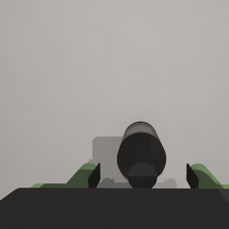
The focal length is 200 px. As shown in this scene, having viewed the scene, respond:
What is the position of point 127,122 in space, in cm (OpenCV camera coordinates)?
(2.6, 1.5, 38.3)

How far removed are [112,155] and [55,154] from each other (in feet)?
0.360

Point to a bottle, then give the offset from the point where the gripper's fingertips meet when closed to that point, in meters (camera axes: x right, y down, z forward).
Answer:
(141, 152), offset (0.010, 0.002, 0.084)

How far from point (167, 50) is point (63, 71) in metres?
0.195

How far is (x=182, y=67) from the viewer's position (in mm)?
361

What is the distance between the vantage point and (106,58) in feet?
1.233

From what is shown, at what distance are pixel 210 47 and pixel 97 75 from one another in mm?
214

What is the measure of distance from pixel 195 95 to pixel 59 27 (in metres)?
0.278

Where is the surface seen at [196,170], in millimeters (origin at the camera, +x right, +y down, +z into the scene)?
(55, 37, 127)

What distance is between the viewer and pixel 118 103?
1.252ft

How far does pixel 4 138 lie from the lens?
0.414 meters

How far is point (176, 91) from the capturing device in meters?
0.366

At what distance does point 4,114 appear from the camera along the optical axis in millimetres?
409

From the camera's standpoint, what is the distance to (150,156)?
225 millimetres

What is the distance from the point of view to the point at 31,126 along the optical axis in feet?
1.331
